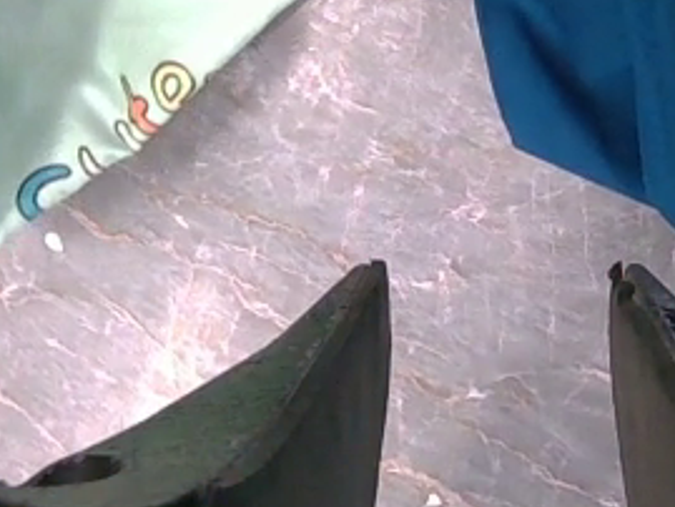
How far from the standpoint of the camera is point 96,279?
359 mm

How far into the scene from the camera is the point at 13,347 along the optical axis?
0.390m

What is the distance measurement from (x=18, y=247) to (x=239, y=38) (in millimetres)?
125

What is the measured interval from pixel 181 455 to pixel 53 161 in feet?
0.865

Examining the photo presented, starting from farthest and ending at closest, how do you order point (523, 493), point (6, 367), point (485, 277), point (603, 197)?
point (6, 367) → point (523, 493) → point (485, 277) → point (603, 197)

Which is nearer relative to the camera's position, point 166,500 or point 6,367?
point 166,500

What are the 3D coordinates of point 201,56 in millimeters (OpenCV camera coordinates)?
(-40, -60, 305)

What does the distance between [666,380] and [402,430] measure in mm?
233

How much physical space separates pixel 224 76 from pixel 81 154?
0.183 ft

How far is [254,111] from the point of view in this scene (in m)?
0.305

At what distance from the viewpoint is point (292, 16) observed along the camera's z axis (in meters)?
0.287

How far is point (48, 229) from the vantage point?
0.361m

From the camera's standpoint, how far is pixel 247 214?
1.050 ft

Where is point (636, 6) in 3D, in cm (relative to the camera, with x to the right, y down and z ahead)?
(6.7, -5.6, 21.0)

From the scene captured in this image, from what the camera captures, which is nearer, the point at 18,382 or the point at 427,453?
the point at 427,453

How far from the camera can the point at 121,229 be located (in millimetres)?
346

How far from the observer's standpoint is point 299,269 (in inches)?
12.56

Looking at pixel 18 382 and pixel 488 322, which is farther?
pixel 18 382

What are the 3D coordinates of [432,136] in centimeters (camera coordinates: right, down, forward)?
(2.8, -3.4, 28.0)

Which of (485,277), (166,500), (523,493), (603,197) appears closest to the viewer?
(166,500)

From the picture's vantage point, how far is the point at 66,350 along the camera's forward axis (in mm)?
378

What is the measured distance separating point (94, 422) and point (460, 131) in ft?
0.624
